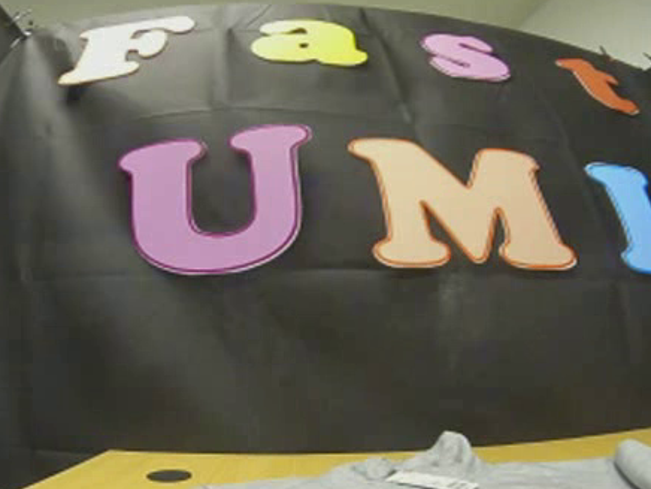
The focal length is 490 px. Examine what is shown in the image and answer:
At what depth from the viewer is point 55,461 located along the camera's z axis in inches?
23.44

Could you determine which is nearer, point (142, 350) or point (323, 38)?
point (142, 350)

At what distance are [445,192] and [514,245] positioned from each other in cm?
15.4

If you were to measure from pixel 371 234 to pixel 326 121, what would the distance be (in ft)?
0.847

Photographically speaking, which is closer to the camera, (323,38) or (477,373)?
(477,373)

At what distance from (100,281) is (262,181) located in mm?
324

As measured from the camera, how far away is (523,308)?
73.5 cm

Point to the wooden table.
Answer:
(105, 486)

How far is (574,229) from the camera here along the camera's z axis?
0.788 metres

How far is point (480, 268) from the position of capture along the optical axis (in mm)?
769

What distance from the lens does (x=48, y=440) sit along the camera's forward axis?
23.81 inches

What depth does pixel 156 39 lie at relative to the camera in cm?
91.9

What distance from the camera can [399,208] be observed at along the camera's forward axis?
0.795 metres

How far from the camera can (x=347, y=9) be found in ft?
3.405

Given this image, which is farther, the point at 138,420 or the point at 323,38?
the point at 323,38

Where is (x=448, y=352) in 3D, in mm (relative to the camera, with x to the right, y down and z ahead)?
(201, 183, 727)

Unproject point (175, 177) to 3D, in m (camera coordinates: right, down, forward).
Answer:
(-0.245, -0.138, 0.779)

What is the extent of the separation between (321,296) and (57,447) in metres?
0.513
